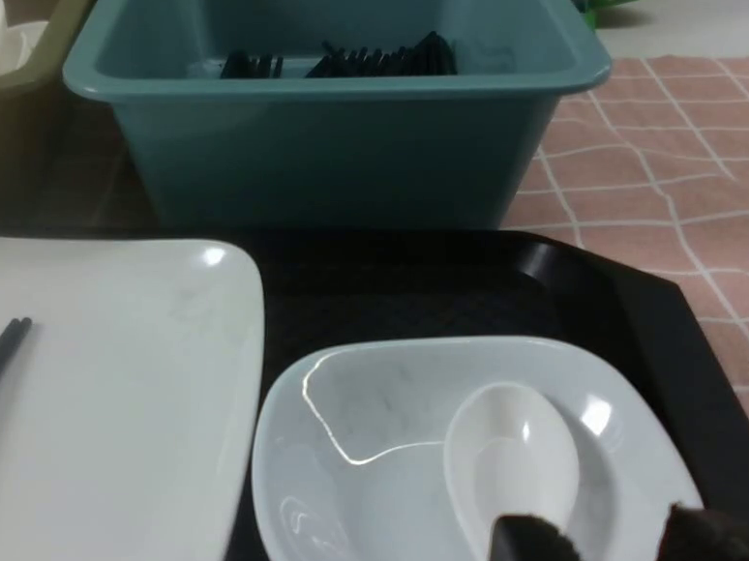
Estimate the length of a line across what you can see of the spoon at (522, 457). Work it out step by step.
Real span ≈ 4.4 cm
Edge pixels: (448, 489), (572, 437)
Apparent span = sqrt((572 - 448)^2 + (489 - 437)^2) = 134 px
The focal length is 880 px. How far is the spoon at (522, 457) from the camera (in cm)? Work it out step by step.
Distance from the camera = focal length * real span / apparent span = 880 * 4.4 / 134 = 28.9 cm
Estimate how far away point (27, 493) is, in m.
0.303
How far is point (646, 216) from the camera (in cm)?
43.7
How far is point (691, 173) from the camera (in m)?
0.468
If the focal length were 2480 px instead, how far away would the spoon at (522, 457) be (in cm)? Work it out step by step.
Distance from the camera = focal length * real span / apparent span = 2480 * 4.4 / 134 = 81.4 cm
